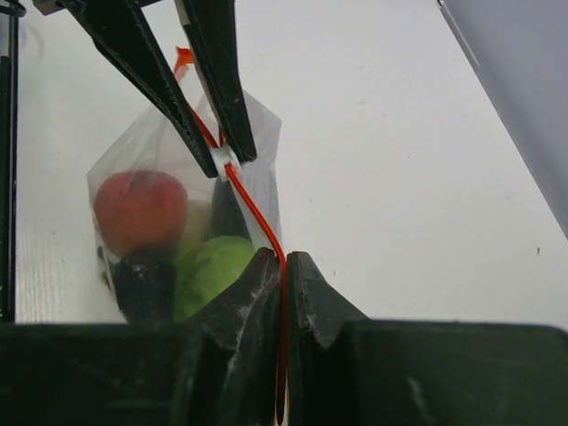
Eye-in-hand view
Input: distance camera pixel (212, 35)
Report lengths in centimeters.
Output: Looks like 13 centimeters.
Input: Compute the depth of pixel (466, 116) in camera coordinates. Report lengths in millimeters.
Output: Maybe 631 millimeters.
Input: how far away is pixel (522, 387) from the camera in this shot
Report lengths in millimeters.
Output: About 30 millimeters from the camera.
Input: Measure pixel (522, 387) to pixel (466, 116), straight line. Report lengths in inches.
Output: I get 27 inches.
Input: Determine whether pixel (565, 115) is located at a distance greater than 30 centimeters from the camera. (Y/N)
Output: Y.
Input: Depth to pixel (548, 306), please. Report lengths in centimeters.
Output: Its depth is about 51 centimeters.
